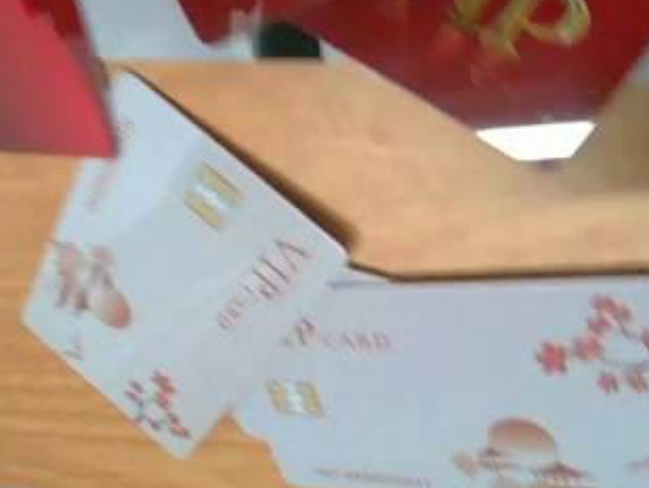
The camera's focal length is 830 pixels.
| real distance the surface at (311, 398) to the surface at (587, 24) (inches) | 3.7 |
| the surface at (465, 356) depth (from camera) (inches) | 5.9 |
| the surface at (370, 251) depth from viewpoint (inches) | 5.8 |
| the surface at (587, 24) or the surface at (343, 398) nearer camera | surface at (587, 24) |
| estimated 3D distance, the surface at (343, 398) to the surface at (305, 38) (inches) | 2.9 |
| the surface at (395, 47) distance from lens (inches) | 4.9 |
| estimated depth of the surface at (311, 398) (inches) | 6.8 |
